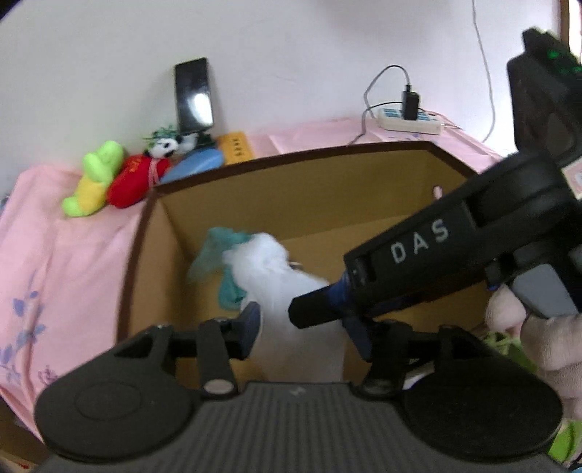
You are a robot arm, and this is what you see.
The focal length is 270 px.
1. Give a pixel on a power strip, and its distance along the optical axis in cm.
[410, 124], 56 cm
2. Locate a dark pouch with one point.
I don't see a dark pouch.
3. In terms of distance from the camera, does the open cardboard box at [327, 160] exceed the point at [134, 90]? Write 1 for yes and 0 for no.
0
